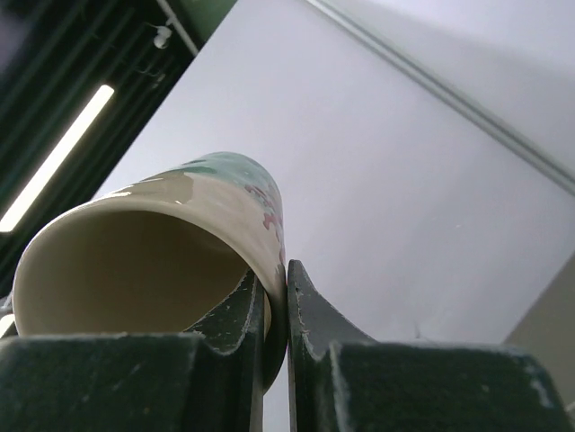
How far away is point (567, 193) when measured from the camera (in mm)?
776

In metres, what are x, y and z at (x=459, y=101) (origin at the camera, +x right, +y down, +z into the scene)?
(0.381, -0.260, 0.773)

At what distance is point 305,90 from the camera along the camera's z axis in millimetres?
808

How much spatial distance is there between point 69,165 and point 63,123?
34.3 cm

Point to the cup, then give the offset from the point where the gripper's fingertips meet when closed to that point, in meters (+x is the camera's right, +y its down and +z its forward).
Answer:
(154, 261), offset (-0.067, 0.002, 0.038)

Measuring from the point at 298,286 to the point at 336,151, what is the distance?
0.73 metres

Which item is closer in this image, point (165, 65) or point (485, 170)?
point (485, 170)

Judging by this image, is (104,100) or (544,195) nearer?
(544,195)

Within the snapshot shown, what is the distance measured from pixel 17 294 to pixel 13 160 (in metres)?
2.42

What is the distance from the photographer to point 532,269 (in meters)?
0.79

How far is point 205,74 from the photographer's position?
0.83 metres

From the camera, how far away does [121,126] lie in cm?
244.7

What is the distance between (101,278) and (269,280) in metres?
0.09

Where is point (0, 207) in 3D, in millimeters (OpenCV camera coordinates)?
(-1751, -71, 2123)

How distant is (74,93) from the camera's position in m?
1.99

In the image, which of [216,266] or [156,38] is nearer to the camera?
[216,266]

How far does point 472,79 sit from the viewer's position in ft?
2.32

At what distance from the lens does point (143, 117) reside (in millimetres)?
2513
